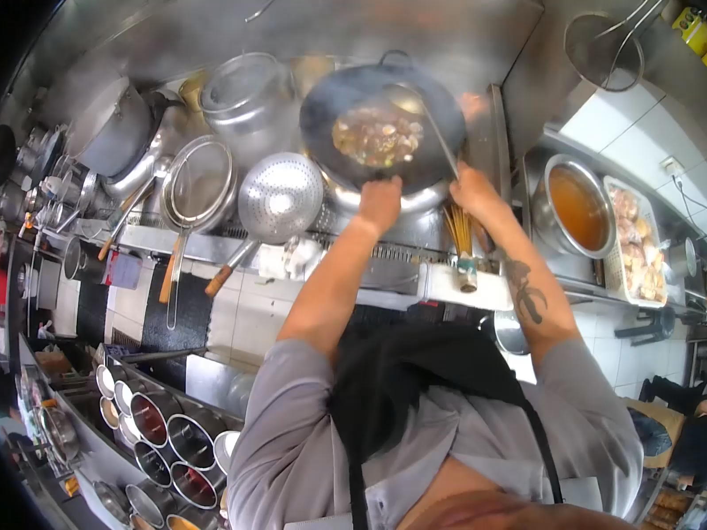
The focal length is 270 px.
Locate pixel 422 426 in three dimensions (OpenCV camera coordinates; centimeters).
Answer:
(6.1, 15.1, 21.4)

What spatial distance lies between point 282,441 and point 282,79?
42.25 inches

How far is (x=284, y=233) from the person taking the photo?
0.729 metres

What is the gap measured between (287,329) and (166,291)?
1.554 ft

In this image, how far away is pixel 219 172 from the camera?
71.1 cm

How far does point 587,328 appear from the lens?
5.209 feet

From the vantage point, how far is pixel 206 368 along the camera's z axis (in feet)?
4.006

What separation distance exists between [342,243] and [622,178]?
919 mm

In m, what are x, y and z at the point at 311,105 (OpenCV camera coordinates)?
(-0.117, -0.418, 0.618)

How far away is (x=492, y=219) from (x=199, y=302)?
1.675 metres

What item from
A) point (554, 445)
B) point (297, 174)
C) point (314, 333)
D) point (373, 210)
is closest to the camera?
point (554, 445)

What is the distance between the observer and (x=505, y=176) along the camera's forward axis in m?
0.767

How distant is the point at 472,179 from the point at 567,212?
535 millimetres

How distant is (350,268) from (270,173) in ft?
1.658

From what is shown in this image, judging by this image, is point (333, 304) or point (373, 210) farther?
point (373, 210)

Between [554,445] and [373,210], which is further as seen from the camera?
[373,210]

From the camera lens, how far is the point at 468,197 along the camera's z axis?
413 mm

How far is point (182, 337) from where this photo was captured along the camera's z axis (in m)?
1.433

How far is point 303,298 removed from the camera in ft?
1.299

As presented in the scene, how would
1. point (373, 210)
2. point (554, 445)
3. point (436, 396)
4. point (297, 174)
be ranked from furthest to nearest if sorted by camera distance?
point (297, 174), point (373, 210), point (436, 396), point (554, 445)

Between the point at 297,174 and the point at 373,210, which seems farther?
the point at 297,174

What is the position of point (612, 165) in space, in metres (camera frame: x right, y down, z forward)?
(0.805, -0.325, 0.512)

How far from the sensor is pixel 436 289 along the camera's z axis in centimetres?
66.6
